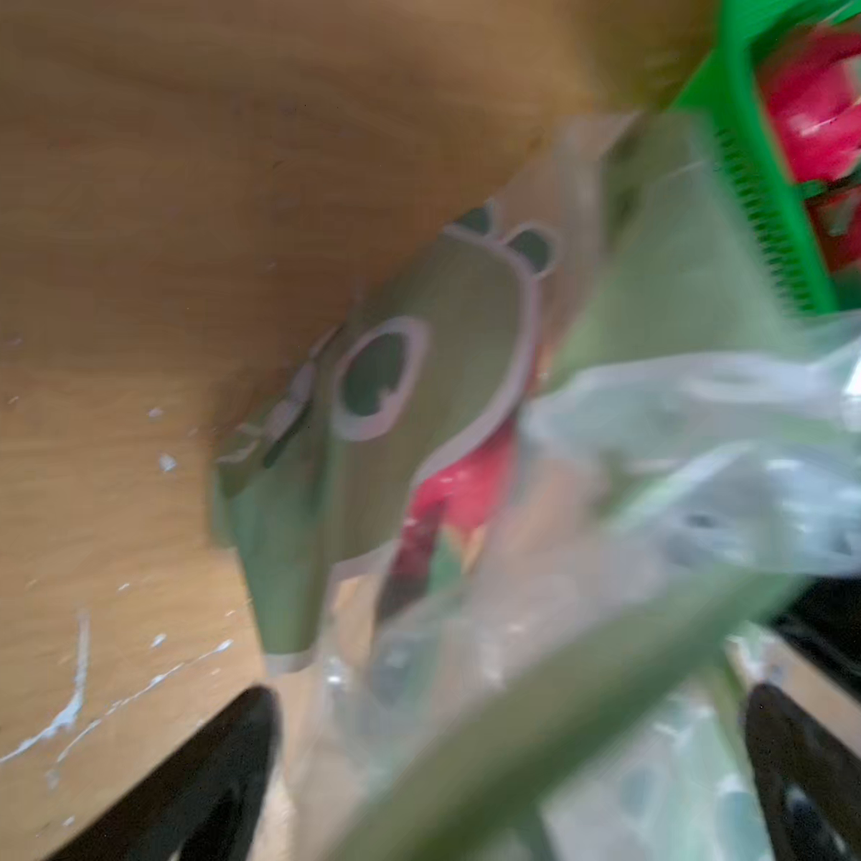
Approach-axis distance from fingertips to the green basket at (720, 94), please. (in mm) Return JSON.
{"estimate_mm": 260}
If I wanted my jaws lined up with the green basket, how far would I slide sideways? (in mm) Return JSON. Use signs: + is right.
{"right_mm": 124}
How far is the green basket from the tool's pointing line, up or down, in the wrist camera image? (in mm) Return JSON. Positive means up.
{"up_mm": 126}
